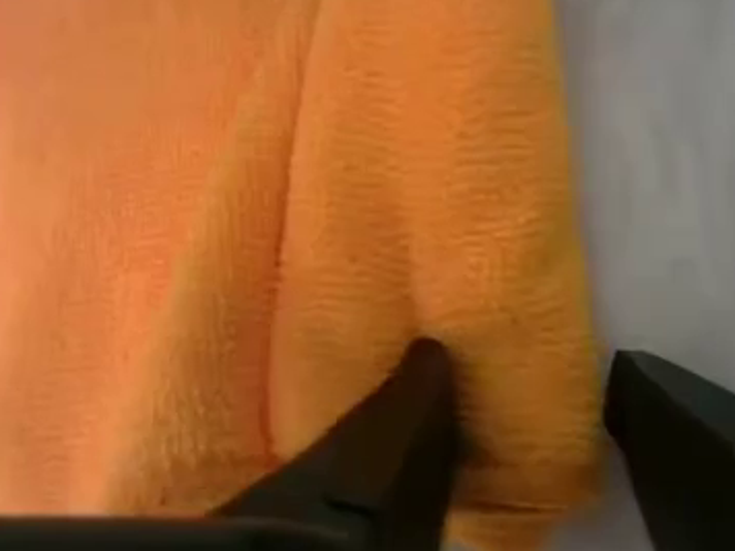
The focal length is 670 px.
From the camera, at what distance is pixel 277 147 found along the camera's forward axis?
0.394 feet

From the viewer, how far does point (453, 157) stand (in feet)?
0.350

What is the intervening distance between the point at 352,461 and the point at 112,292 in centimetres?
7.8

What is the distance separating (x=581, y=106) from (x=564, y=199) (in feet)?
0.055

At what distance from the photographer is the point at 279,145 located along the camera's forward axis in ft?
0.394

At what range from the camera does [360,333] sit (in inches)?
4.30

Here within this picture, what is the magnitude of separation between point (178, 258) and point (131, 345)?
0.060 ft

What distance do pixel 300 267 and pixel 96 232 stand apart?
0.044 meters

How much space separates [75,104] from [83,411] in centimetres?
6.0

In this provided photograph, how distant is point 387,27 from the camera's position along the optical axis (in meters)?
0.116

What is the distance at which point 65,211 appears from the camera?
137mm

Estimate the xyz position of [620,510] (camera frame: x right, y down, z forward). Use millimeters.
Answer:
(38, 36, 96)

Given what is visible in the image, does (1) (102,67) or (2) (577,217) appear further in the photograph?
(1) (102,67)

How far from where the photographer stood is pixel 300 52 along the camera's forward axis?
0.408 feet

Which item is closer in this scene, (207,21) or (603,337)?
(603,337)

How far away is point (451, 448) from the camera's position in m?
0.096

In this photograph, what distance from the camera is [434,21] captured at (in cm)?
11.1

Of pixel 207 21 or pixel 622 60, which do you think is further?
pixel 207 21

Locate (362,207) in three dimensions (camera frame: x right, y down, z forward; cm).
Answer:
(0.0, -1.1, 11.2)

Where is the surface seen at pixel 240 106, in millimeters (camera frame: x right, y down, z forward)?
(-22, -31, 126)

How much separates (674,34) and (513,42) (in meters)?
0.026
